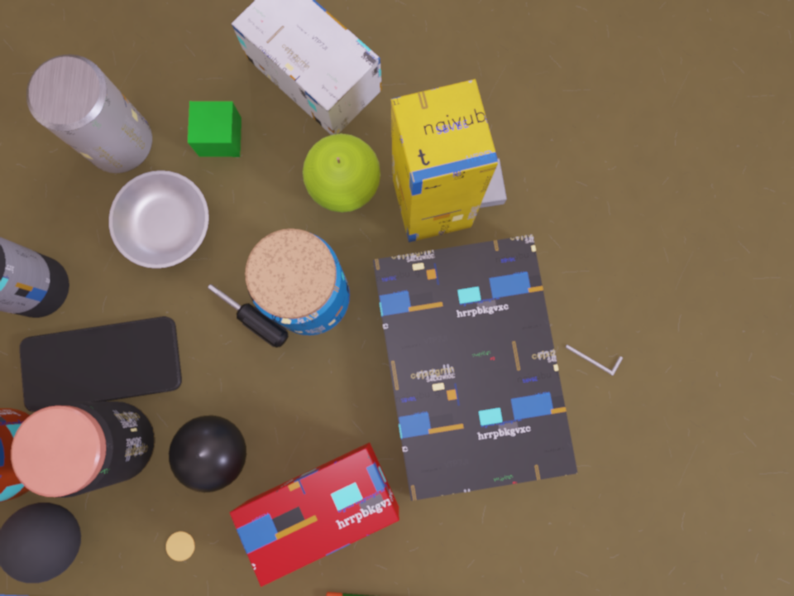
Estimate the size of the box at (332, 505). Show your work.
Actual span ≈ 12.6 cm
Edge pixels: (245, 547), (386, 480)
Span in the image = sqrt((386 - 245)^2 + (547 - 480)^2) = 156 px
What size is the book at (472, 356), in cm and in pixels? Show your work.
Actual span ≈ 21.7 cm
Edge pixels: (454, 247), (494, 487)
Span in the image = sqrt((494 - 454)^2 + (487 - 247)^2) = 243 px
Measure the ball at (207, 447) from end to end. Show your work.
Actual span ≈ 6.4 cm
Edge pixels: (207, 415), (207, 492)
Span in the image = 492 - 415 = 77 px
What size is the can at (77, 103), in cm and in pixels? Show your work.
Actual span ≈ 12.6 cm
Edge pixels: (39, 66), (138, 164)
Span in the image = sqrt((138 - 39)^2 + (164 - 66)^2) = 139 px
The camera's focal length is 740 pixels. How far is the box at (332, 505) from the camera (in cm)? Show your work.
Depth = focal length * actual span / span in the image = 740 * 12.6 / 156 = 59.8 cm
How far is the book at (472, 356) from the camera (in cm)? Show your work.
Depth = focal length * actual span / span in the image = 740 * 21.7 / 243 = 66.1 cm
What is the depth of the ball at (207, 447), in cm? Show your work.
Depth = focal length * actual span / span in the image = 740 * 6.4 / 77 = 61.5 cm
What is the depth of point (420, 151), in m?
0.516
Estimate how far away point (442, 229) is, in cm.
68.8
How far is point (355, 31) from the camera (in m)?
0.738
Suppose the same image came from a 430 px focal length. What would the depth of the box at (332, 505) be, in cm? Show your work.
Depth = focal length * actual span / span in the image = 430 * 12.6 / 156 = 34.7 cm
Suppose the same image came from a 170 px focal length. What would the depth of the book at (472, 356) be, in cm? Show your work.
Depth = focal length * actual span / span in the image = 170 * 21.7 / 243 = 15.2 cm
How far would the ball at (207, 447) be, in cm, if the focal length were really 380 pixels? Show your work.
Depth = focal length * actual span / span in the image = 380 * 6.4 / 77 = 31.6 cm
